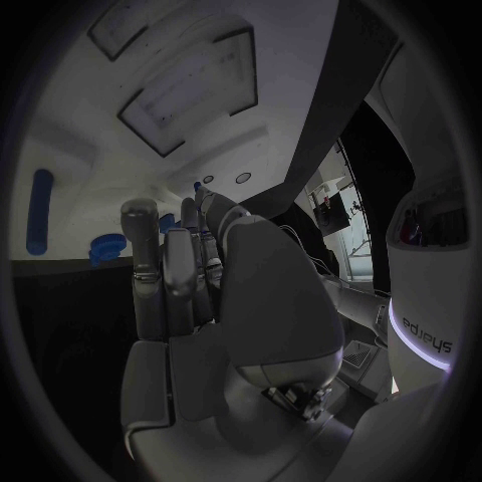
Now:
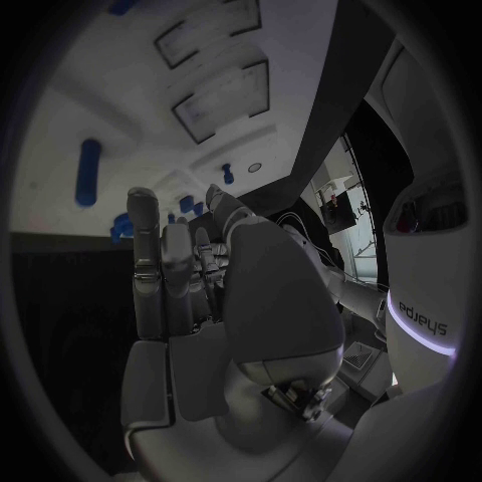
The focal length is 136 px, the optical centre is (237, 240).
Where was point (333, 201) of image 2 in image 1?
[326, 203]
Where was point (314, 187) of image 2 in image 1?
[307, 190]
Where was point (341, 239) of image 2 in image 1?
[335, 240]
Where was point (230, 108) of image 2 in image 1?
[202, 105]
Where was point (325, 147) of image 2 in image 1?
[322, 150]
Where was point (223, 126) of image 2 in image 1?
[195, 130]
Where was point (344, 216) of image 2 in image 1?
[338, 217]
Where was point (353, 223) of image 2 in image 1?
[347, 224]
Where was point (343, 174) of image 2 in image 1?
[336, 175]
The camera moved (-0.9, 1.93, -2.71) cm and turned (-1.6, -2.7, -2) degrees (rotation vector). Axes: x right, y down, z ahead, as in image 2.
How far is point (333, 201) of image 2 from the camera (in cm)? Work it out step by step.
Match in image 1: (326, 203)
Lens distortion: too large to triangulate
Estimated depth: about 143.5 cm
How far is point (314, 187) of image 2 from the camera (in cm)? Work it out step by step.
Match in image 1: (307, 190)
Lens distortion: too large to triangulate
Estimated depth: about 146.6 cm
